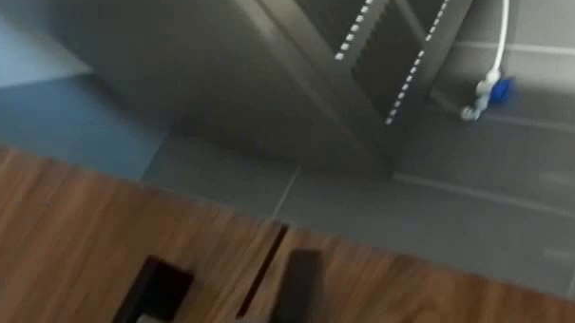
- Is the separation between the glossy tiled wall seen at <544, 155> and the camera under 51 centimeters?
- no
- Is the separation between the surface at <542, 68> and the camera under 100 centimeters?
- yes
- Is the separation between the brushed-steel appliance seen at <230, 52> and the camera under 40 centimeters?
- no
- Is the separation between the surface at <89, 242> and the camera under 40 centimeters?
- no
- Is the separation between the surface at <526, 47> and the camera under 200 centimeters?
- yes
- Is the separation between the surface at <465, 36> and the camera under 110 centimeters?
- yes
